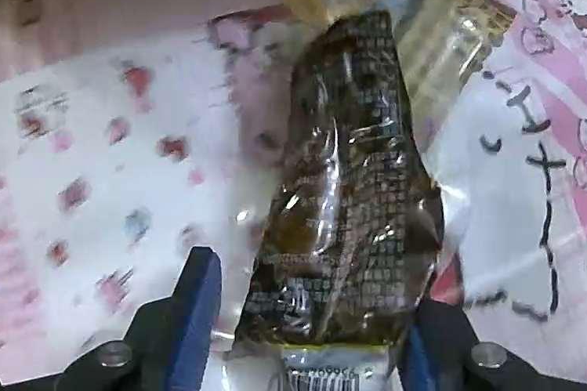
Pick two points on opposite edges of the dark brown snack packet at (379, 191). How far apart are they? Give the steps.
True size: about 4.0 cm
Opposite edges: (283, 171), (441, 205)
Apparent size = sqrt((441 - 283)^2 + (205 - 171)^2) = 162 px
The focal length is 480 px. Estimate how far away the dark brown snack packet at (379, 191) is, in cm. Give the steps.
Depth = focal length * true size / apparent size = 480 * 4.0 / 162 = 11.9 cm
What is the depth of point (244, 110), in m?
0.15
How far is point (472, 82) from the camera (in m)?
0.17
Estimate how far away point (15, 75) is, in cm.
14.4
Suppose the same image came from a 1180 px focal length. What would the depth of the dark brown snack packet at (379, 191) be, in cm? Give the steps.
Depth = focal length * true size / apparent size = 1180 * 4.0 / 162 = 29.1 cm
